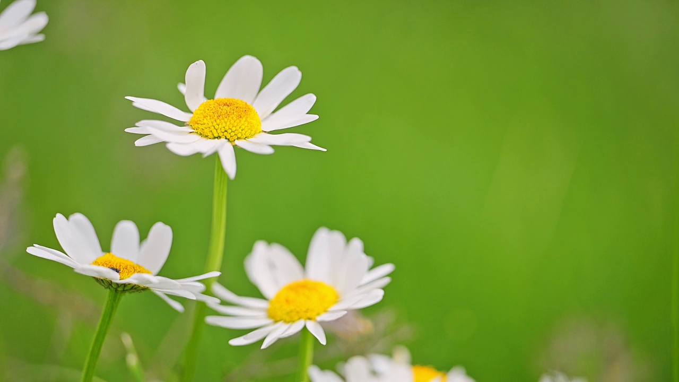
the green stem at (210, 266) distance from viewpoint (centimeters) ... 19.8
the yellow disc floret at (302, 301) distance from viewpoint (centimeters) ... 20.1
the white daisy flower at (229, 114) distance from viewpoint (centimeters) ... 19.3
